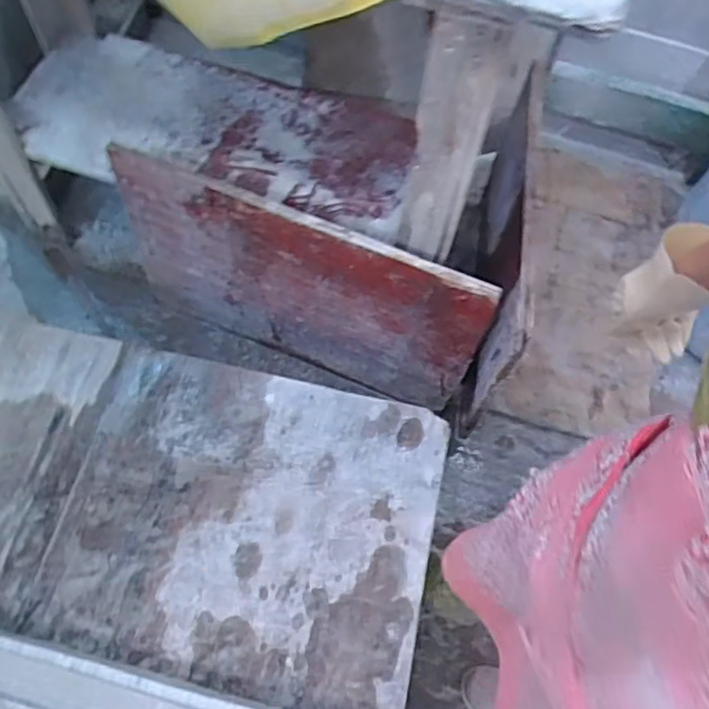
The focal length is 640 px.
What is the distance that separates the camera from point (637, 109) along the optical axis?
1389mm

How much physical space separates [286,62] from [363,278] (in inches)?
17.81

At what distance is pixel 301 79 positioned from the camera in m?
1.146

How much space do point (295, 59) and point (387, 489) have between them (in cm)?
75.0

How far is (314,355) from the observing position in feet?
3.989

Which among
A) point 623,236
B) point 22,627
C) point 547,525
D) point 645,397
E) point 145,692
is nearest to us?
point 547,525

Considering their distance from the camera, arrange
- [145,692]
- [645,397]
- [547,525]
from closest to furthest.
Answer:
[547,525] → [145,692] → [645,397]

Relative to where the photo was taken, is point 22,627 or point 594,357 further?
point 594,357

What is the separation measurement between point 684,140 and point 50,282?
1.450 meters

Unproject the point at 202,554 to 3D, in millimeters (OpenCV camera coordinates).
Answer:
(-206, 271, 871)

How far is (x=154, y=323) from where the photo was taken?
126.7 cm

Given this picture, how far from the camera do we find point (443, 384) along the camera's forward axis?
111.8 cm

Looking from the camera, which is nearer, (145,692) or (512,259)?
(145,692)

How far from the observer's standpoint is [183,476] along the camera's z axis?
91.3 centimetres

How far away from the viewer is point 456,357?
1020mm

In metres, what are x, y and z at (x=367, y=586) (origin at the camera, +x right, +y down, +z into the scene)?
(0.018, 0.310, 0.862)

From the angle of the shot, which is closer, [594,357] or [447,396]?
[447,396]

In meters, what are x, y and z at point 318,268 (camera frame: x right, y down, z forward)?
(-0.056, -0.133, 0.978)

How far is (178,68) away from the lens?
3.593ft

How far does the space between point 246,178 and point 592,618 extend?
0.868 m

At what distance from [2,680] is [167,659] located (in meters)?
0.187

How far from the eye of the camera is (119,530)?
2.886ft

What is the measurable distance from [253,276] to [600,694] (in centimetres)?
83.6
